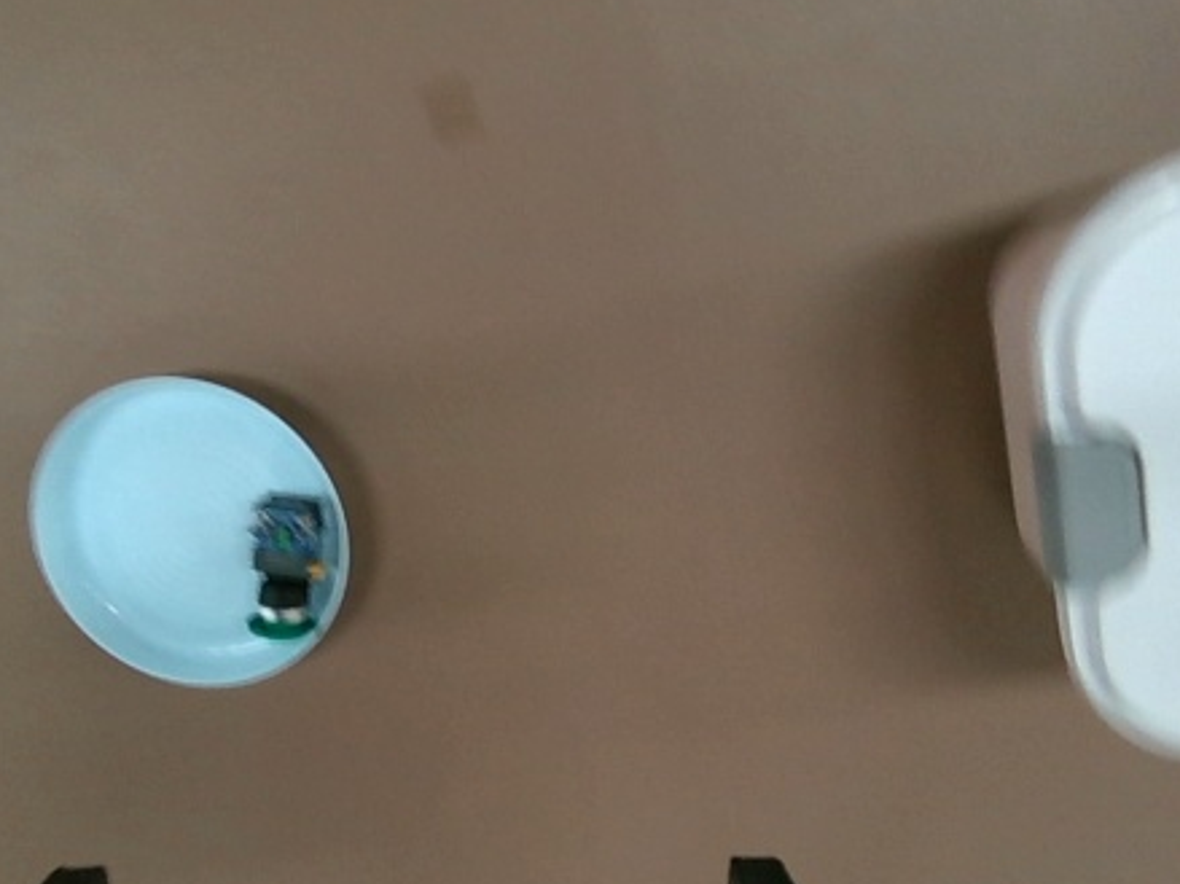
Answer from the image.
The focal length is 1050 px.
From the lens, the light blue plate at (151, 479) is about 602 mm away.
Measured across, the light blue plate at (151, 479) comes to 189 mm.
